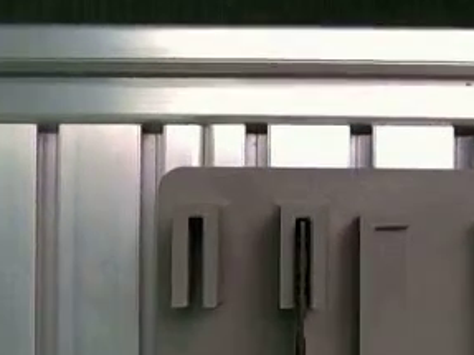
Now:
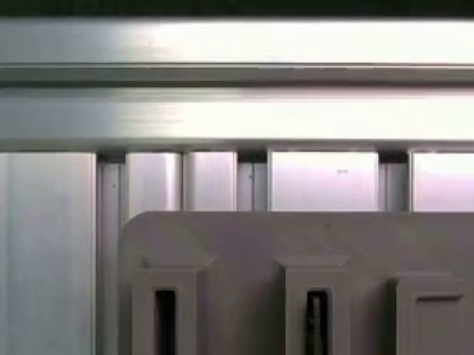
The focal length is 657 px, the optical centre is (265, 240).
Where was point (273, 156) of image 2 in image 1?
[272, 128]
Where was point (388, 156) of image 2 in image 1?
[358, 129]
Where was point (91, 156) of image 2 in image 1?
[137, 127]
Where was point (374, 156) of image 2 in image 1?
[346, 128]
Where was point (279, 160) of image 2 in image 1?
[277, 132]
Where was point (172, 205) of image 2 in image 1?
[197, 163]
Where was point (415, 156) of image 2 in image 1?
[377, 128]
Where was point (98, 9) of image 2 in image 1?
[107, 14]
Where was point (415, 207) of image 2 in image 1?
[376, 165]
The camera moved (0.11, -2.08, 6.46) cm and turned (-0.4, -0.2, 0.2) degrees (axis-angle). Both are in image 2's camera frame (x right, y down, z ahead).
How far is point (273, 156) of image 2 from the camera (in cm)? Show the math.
In image 1: (272, 128)
Lens distortion: small
With the camera's turn undone = (272, 128) rotated by (0.4, 0.2, -0.2) degrees = (274, 123)
Shift in y = 123 − 156 = -33 px
Pixels from centre = 123 − 240 = -117 px
Depth = (focal length × move down − pixels from centre × move ahead) / shift = (657 × (-2.08) − (-117) × 6.46) / (-33) = (-1366.56 − (-755.82)) / (-33) = -610.74 / (-33) = 18.5 cm
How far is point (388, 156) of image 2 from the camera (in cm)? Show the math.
In image 1: (358, 129)
Lens distortion: small
With the camera's turn undone = (358, 129) rotated by (0.4, 0.2, -0.2) degrees = (360, 124)
Shift in y = 124 − 156 = -32 px
Pixels from centre = 124 − 240 = -116 px
Depth = (focal length × move down − pixels from centre × move ahead) / shift = (657 × (-2.08) − (-116) × 6.46) / (-32) = (-1366.56 − (-749.36)) / (-32) = -617.2 / (-32) = 19.3 cm
